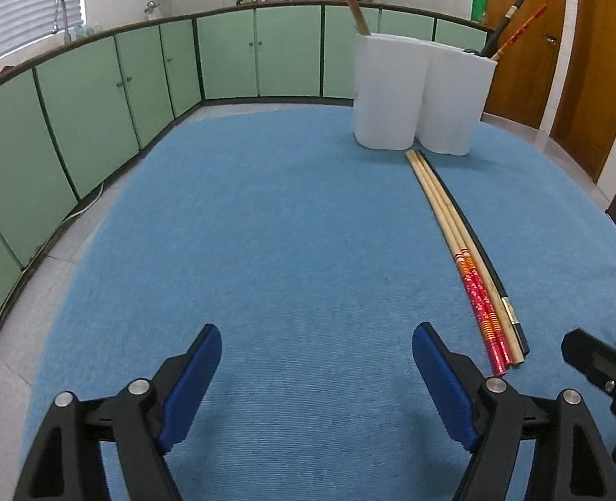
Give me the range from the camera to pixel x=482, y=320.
146 millimetres

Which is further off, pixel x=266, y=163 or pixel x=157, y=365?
Pixel x=266, y=163

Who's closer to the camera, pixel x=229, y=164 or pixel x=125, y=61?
Pixel x=229, y=164

